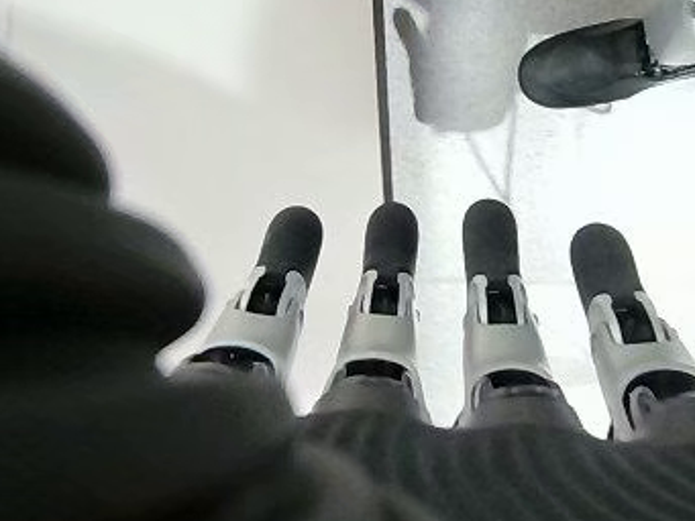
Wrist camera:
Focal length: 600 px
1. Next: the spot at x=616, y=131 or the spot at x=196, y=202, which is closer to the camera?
the spot at x=196, y=202
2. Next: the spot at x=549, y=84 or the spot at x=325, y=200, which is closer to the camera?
the spot at x=325, y=200
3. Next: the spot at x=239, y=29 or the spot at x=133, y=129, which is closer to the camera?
the spot at x=133, y=129
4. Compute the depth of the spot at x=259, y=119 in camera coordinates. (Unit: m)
0.323 meters
